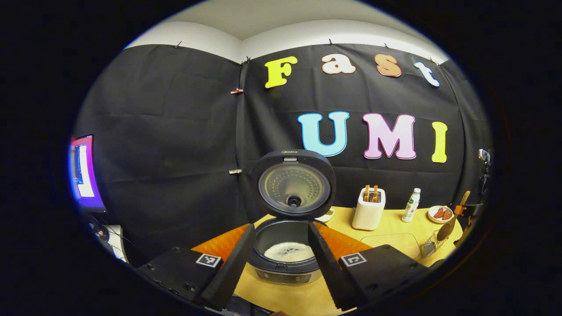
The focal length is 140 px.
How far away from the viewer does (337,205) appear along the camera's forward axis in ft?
2.698

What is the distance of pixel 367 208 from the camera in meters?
0.472

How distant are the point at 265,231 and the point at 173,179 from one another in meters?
0.656

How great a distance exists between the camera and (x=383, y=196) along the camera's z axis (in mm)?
503

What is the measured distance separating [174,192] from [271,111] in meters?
0.896

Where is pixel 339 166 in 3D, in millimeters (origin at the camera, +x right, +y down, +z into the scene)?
(359, 50, 804)

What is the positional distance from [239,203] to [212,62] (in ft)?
4.444

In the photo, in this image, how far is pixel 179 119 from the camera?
665 mm

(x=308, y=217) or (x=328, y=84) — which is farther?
(x=328, y=84)

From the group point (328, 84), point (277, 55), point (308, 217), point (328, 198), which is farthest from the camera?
point (277, 55)

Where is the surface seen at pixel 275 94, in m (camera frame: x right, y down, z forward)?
(-0.043, -0.537, 0.924)

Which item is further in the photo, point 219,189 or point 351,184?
point 219,189

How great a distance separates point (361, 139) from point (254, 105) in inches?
31.84

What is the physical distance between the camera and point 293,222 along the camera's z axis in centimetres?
42.2

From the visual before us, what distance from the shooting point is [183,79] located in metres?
0.614

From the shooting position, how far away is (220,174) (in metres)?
0.945

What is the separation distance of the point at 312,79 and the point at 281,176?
83.3 cm

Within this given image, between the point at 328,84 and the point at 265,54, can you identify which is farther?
the point at 265,54

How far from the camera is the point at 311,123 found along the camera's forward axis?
0.857 m

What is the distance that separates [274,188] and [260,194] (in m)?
0.051

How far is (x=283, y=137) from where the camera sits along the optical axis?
37.26 inches

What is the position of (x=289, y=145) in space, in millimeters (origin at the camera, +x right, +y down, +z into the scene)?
(58, -109, 936)

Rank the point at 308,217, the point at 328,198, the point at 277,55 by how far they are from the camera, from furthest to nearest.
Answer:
1. the point at 277,55
2. the point at 308,217
3. the point at 328,198
